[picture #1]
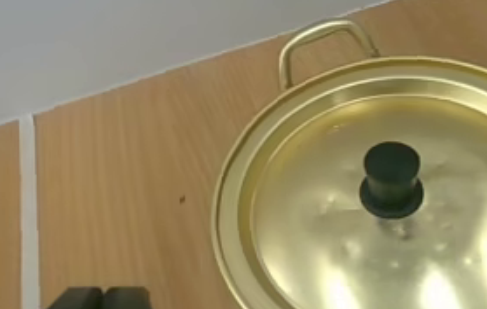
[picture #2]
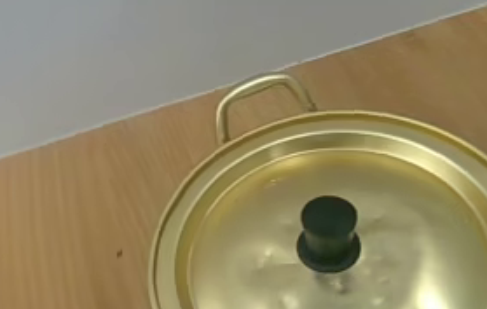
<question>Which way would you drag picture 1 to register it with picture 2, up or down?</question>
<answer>down</answer>
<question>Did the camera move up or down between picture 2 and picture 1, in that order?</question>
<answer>down</answer>
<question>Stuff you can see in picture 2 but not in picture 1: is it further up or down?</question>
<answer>up</answer>
